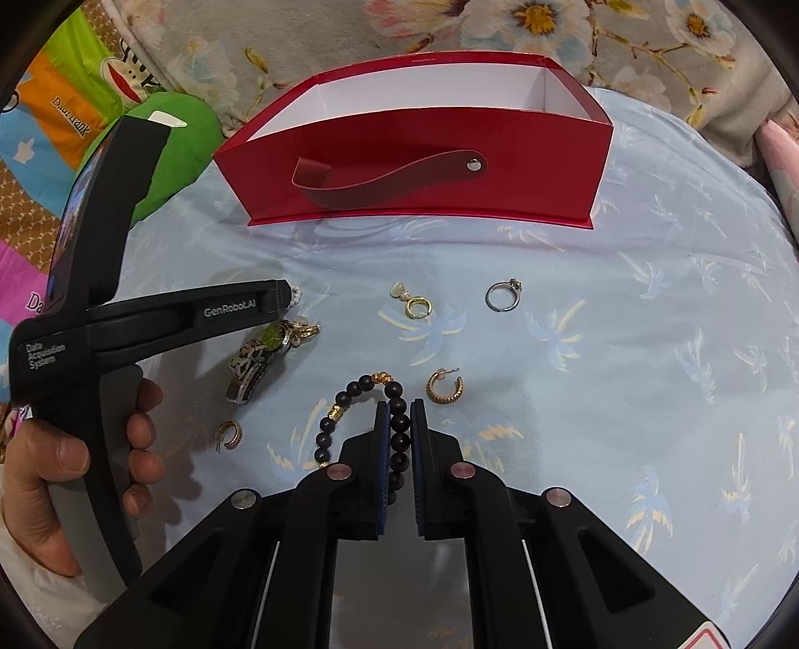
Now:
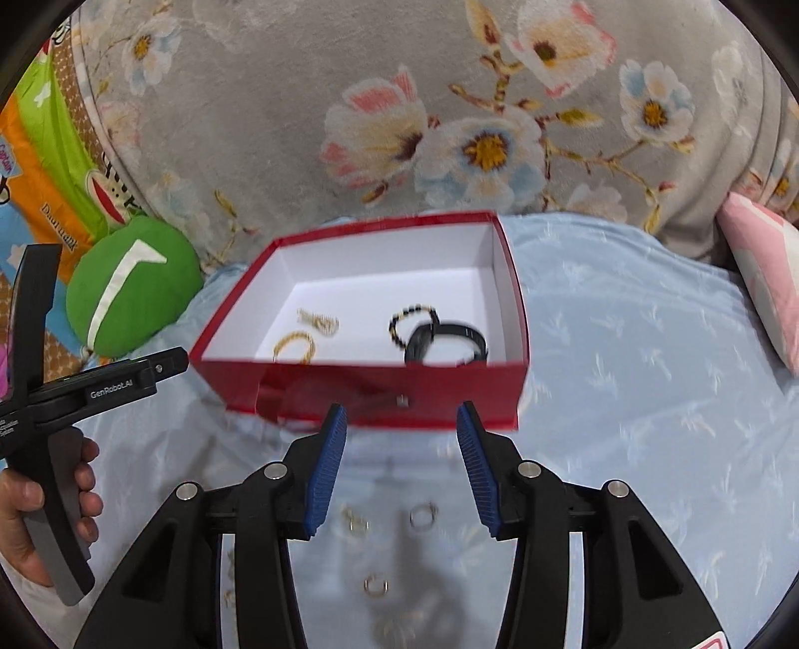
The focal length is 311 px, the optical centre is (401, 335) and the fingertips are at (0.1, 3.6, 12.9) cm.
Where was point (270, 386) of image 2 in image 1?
[312, 159]
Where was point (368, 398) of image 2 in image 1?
[435, 158]
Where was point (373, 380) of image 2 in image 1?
[439, 133]
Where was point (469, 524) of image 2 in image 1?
[559, 312]
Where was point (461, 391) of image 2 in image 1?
[538, 161]
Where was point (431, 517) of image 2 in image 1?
[513, 298]
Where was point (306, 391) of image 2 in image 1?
[356, 162]
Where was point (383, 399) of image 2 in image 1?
[451, 163]
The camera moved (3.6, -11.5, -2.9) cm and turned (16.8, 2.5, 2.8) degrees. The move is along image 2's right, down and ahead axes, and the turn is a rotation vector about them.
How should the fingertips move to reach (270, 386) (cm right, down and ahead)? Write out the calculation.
Match in image 1: (312, 159)
Lens distortion: too large to triangulate
Depth by eye ≈ 26.5 cm
Right of the camera ≈ -12.0 cm
Down from the camera ≈ 4.6 cm
From the fingertips = (right, down, depth) - fingertips = (-12.0, 4.6, 26.5) - (0.1, 3.6, 12.9) = (-12.1, 1.0, 13.6) cm
Would the fingertips close on that exact spot? no
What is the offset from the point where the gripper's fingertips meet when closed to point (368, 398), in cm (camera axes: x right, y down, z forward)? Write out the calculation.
Match in image 1: (435, 158)
Lens distortion: too large to triangulate
Depth by eye ≈ 24.4 cm
Right of the camera = (x - centre x) · depth / focal length = (368 - 401) · 24.4 / 311 = -2.6 cm
Down from the camera = (y - centre y) · depth / focal length = (398 - 335) · 24.4 / 311 = 4.9 cm
From the fingertips = (right, down, depth) - fingertips = (-2.6, 4.9, 24.4) - (0.1, 3.6, 12.9) = (-2.7, 1.3, 11.5) cm
Would the fingertips close on that exact spot? no
